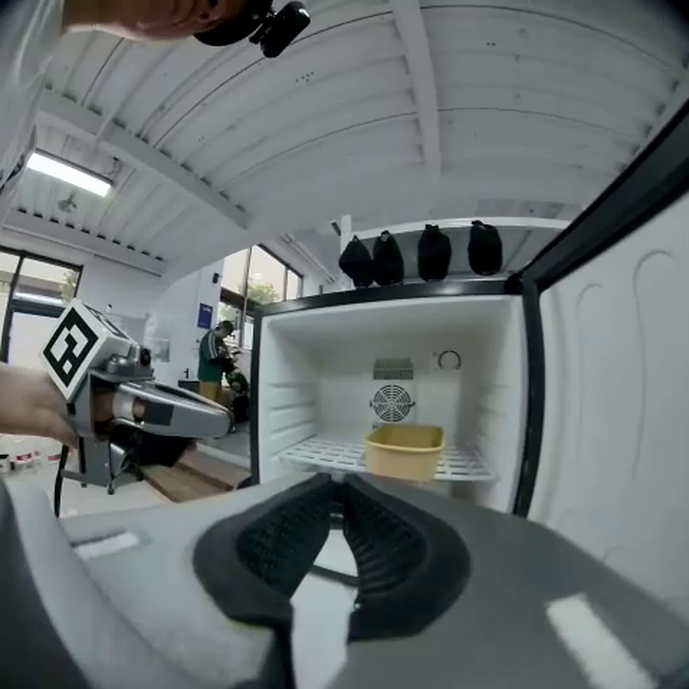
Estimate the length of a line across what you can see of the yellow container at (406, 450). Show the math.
Actual span ≈ 10.2 cm
Edge pixels: (366, 448), (441, 455)
Span in pixels = √((441 − 366)² + (455 − 448)²) = 75 px
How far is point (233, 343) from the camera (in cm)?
424.5
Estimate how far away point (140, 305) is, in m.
2.45
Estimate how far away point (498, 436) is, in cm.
26.3
